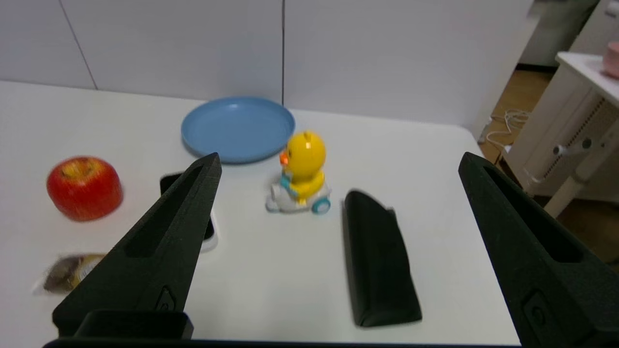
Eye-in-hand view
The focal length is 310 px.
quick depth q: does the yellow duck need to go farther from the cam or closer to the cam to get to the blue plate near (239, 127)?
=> farther
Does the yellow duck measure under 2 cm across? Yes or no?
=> No
